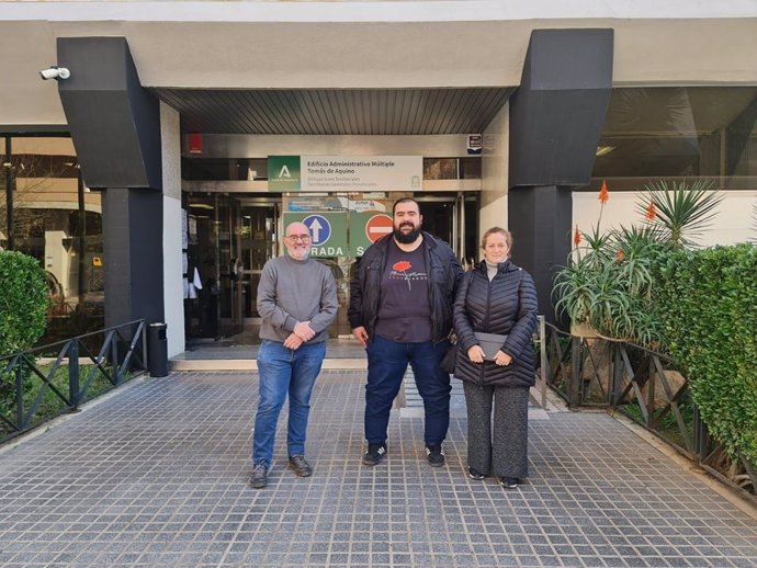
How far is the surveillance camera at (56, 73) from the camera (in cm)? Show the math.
Endpoints: (39, 73), (70, 73)
True size ≈ 36.7 cm
Size in pixels = 70 - 39 = 31 px
Focal length ≈ 520 px
Distance from the camera = focal length * true size / size in pixels = 520 * 36.7 / 31 = 615.6 cm
